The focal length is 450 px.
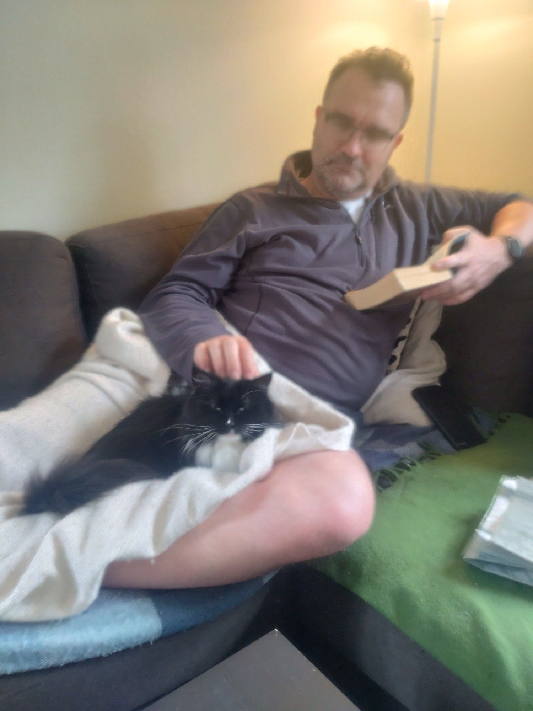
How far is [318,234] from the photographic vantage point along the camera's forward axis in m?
0.91

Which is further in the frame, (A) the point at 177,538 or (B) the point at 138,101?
(B) the point at 138,101

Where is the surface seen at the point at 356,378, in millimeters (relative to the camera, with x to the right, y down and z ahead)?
(176, 45, 869)

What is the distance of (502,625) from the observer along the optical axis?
501 millimetres

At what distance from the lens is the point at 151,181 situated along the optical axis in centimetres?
113

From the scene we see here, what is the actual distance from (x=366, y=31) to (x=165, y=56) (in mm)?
722

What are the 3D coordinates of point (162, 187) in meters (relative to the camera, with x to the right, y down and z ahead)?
(-0.27, -0.43, 1.15)

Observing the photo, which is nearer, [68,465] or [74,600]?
[74,600]

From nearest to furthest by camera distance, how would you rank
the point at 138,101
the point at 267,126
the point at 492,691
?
the point at 492,691 < the point at 138,101 < the point at 267,126

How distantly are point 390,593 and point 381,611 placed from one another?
0.09 feet

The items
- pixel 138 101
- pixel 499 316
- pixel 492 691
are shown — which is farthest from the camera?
pixel 138 101

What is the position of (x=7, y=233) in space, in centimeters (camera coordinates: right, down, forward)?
(-51, -24, 87)

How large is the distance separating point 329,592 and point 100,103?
1084mm

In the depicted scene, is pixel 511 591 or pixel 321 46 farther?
pixel 321 46

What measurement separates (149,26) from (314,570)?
118cm

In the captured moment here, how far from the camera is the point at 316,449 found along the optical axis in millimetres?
634

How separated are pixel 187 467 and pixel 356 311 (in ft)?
1.45

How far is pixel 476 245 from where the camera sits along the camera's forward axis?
80 centimetres

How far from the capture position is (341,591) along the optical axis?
627 millimetres

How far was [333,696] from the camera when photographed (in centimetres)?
43

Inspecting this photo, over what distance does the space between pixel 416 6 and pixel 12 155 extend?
1336 millimetres

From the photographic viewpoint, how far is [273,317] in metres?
0.87

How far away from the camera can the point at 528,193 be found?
133cm
